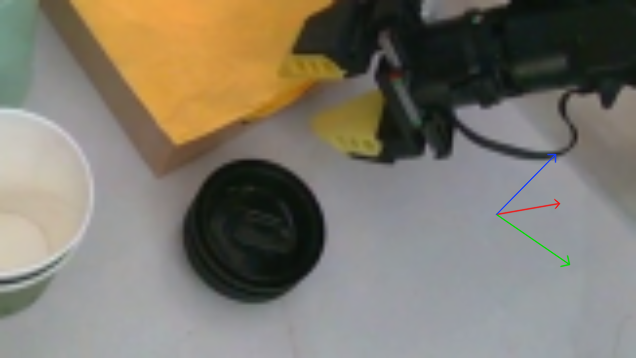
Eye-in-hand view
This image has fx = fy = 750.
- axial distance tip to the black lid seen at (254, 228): 333 mm
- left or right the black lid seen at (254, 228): left
